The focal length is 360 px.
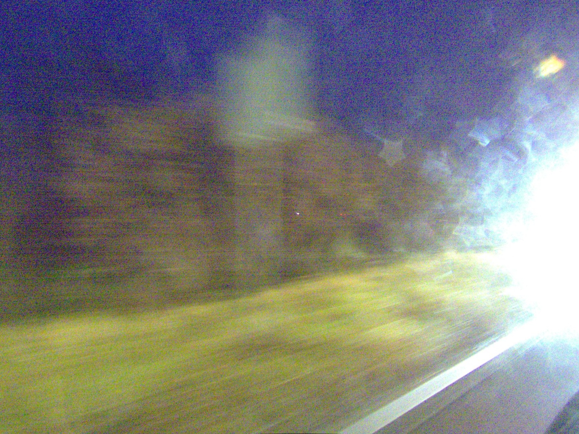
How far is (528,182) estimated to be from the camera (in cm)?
7539

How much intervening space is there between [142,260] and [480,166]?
1201 centimetres

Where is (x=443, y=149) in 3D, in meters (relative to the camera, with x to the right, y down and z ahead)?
(5.27, -2.22, 12.12)

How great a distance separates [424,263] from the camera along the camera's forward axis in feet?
25.2

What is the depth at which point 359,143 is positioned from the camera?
11.9 meters

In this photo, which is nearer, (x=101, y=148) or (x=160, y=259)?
(x=160, y=259)

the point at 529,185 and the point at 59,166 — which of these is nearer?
the point at 59,166

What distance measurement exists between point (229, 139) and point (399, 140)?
9.00m

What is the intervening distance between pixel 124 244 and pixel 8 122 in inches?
111

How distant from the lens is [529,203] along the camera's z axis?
74.5 metres

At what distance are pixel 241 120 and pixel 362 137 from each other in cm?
847

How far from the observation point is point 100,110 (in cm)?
578

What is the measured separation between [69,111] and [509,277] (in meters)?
8.29

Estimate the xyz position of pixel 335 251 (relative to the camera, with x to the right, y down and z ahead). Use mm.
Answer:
(1352, 959, 10468)

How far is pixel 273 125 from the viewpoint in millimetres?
3333

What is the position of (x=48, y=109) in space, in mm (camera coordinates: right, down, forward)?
(-4510, -1944, 6858)

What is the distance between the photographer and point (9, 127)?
6.25 m

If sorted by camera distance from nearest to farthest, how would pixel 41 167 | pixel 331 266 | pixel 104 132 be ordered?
pixel 104 132
pixel 41 167
pixel 331 266

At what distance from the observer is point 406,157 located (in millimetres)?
12314

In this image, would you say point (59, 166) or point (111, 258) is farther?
point (59, 166)

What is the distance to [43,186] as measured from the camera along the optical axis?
6.59 meters

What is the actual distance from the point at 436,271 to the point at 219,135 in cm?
550

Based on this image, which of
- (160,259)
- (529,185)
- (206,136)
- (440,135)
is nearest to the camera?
(160,259)
